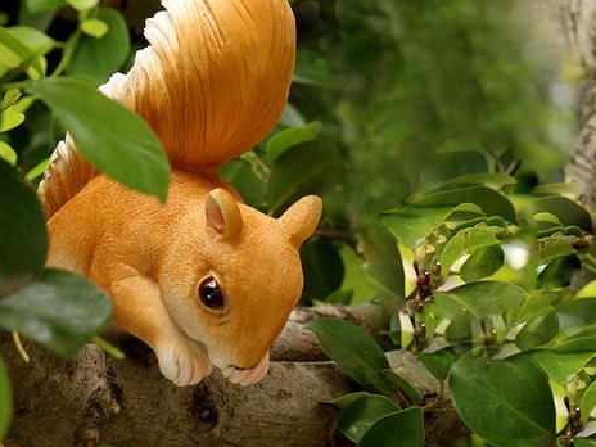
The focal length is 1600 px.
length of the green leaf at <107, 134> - 5 centimeters
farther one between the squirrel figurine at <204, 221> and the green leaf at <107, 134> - the squirrel figurine
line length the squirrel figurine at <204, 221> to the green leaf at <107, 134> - 13 centimeters
